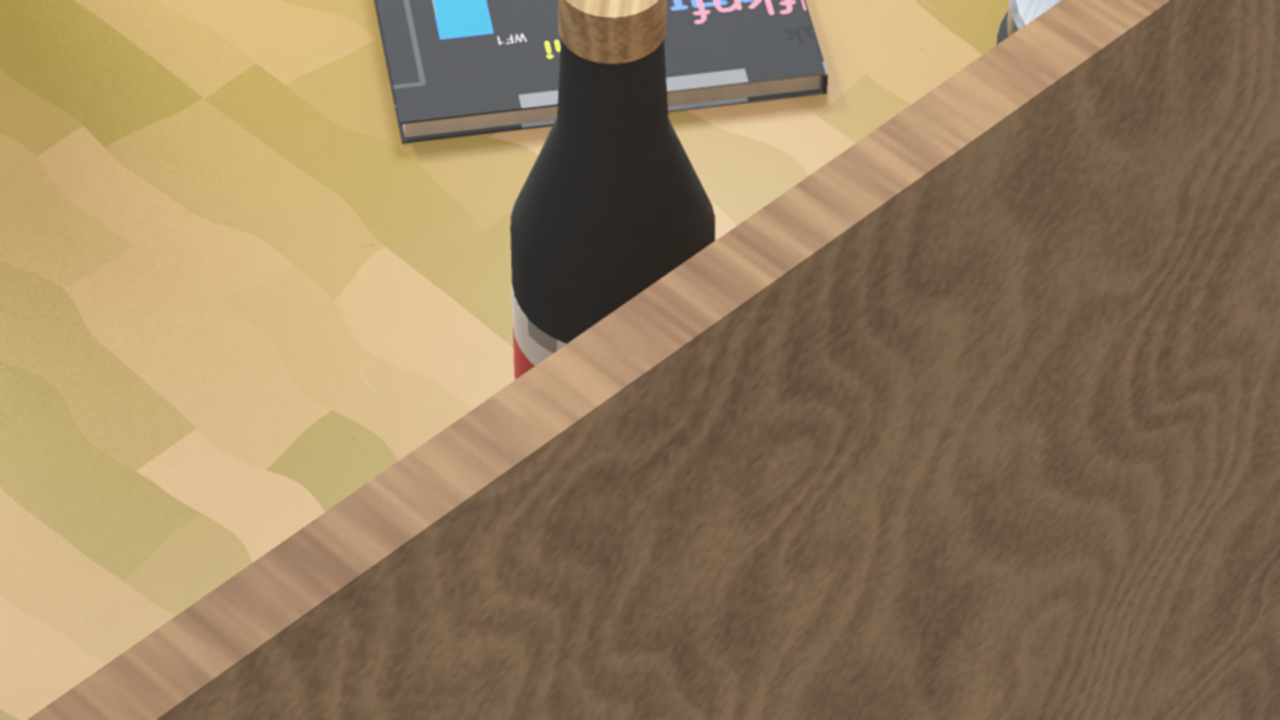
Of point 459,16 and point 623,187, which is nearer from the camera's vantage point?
point 623,187

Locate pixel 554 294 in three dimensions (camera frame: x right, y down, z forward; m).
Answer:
(-0.025, -0.019, 1.173)

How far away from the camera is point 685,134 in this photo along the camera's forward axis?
141.4 centimetres

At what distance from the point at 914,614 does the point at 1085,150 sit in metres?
0.156

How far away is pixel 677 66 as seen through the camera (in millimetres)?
1423

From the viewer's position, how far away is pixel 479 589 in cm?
97.7

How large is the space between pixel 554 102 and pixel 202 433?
0.605 feet

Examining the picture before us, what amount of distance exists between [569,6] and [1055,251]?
14.8 centimetres

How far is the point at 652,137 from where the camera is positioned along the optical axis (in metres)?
1.147

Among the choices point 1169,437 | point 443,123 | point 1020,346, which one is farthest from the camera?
point 443,123

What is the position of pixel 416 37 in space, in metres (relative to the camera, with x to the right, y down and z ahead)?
(-0.079, -0.113, 1.433)

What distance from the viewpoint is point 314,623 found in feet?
3.056

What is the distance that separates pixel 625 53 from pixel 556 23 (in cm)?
32.2

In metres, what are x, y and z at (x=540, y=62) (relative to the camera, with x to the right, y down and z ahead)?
(-0.035, -0.104, 1.424)

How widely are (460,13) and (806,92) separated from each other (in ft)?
0.414

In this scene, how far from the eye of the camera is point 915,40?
1448 mm

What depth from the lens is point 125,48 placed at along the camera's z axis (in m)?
1.444

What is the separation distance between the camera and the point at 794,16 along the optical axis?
1.441 metres

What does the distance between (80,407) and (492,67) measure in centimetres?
20.1

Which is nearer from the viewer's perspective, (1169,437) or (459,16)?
(1169,437)

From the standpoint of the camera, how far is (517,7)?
1444 mm

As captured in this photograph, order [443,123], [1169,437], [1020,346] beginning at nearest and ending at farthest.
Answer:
[1020,346], [1169,437], [443,123]

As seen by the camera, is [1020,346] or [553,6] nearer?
[1020,346]
